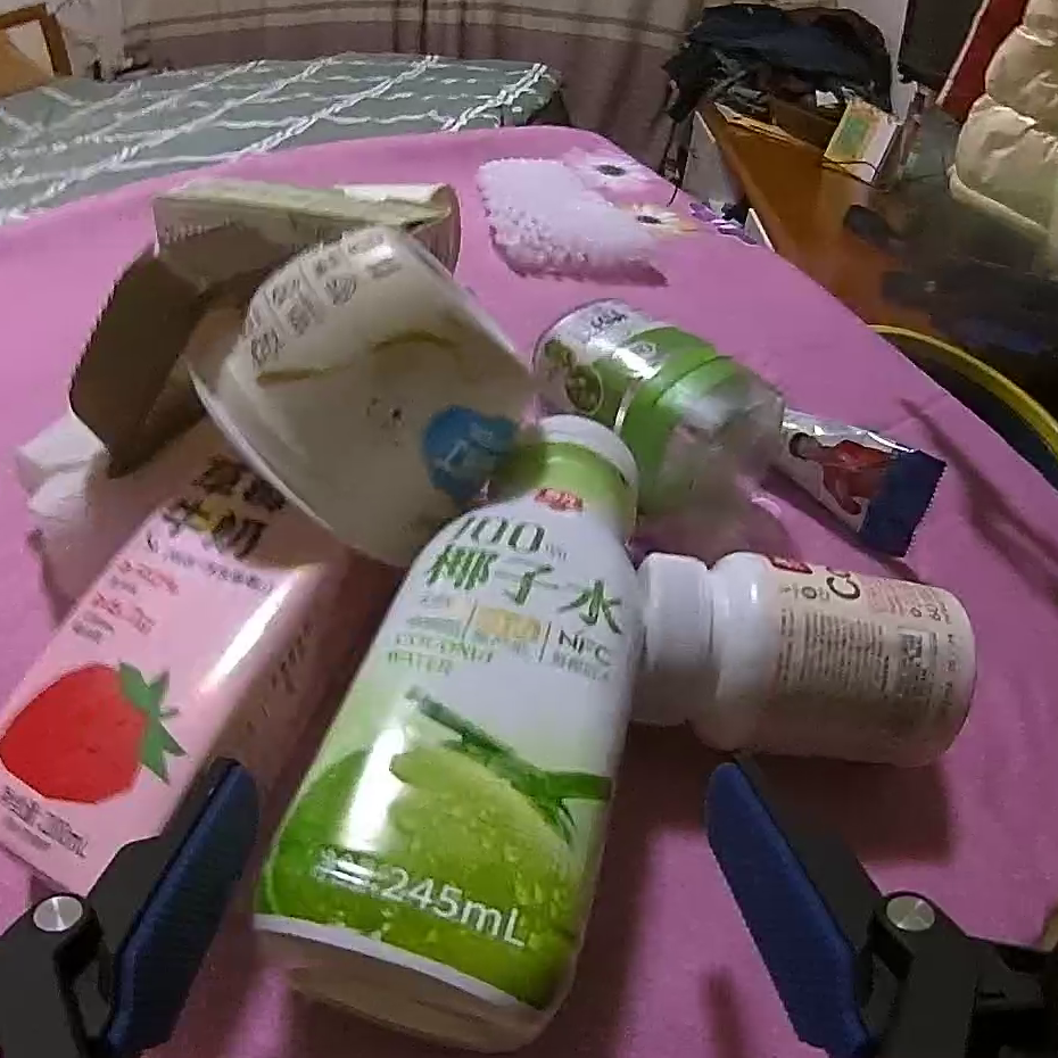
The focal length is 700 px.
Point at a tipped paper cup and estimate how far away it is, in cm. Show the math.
Location: (355, 390)
Endpoints: (266, 481), (472, 302)
Span in pixels = √((472 − 266)² + (481 − 302)²) = 273 px
Real span ≈ 6.0 cm
Depth = focal length × real span ÷ span in pixels = 700 × 6.0 ÷ 273 = 15.4 cm
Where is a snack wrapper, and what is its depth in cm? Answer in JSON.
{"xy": [856, 464], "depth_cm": 20.9}
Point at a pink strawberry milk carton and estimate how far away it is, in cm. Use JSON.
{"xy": [139, 686], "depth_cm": 12.4}
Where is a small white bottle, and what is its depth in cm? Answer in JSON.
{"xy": [810, 658], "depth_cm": 13.7}
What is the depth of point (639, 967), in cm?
13.3
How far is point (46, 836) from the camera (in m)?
0.102
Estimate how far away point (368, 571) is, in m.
0.170
